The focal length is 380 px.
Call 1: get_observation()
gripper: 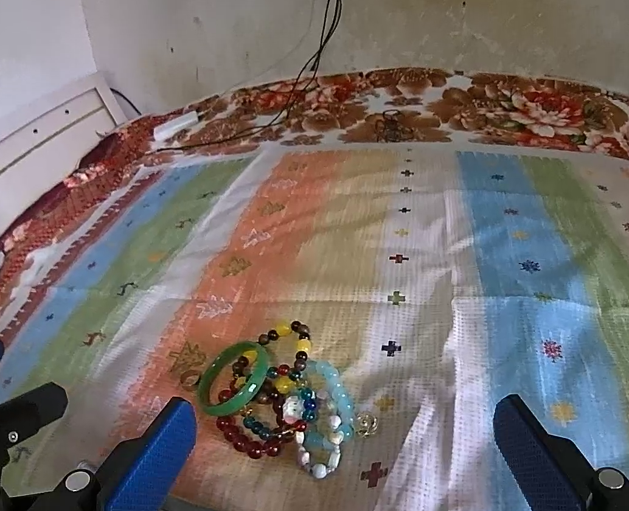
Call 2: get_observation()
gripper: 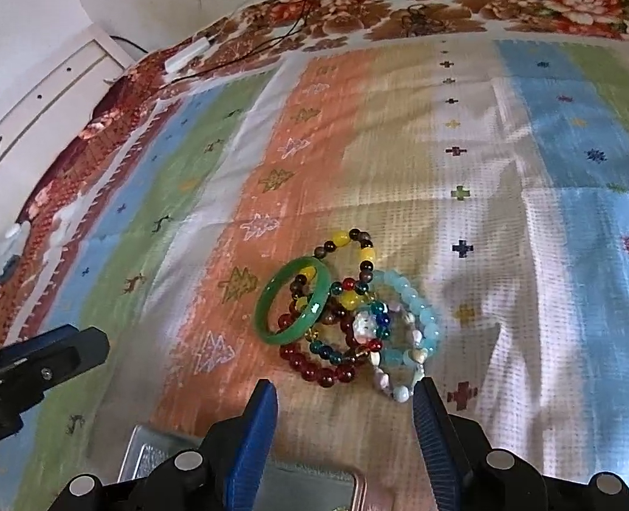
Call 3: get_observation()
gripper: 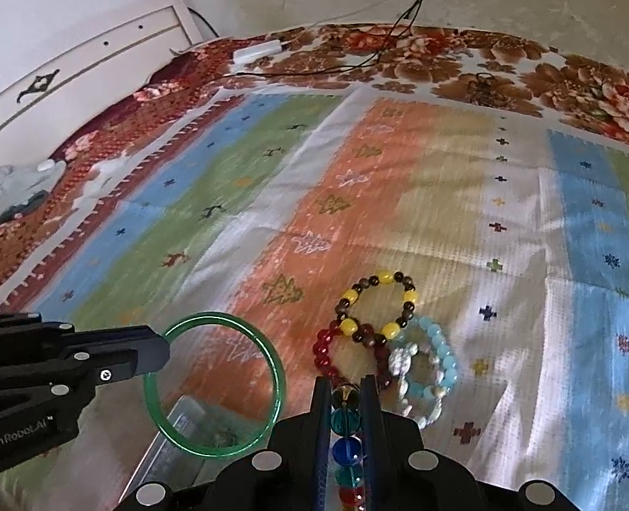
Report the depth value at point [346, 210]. ~43.1 cm.
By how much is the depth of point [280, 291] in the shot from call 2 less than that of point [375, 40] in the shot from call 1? 56.9 cm.
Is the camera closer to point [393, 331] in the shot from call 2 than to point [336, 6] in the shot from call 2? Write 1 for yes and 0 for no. 1
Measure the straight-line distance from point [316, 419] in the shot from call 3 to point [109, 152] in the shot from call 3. ~78.6 cm.
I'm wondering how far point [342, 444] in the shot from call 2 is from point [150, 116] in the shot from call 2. ~79.8 cm.
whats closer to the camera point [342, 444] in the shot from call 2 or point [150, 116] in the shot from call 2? Point [342, 444] in the shot from call 2.
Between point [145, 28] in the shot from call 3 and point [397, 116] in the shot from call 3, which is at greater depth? Point [145, 28] in the shot from call 3.
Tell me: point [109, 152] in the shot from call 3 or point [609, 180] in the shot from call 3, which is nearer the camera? Point [609, 180] in the shot from call 3.
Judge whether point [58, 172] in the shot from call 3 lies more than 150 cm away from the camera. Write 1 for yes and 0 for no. 0
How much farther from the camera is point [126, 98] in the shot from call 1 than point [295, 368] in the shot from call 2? 92.4 cm.
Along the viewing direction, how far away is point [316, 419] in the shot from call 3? ~9.2 cm.
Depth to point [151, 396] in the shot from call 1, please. ~30.1 cm.
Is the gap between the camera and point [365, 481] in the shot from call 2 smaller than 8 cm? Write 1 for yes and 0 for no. 0
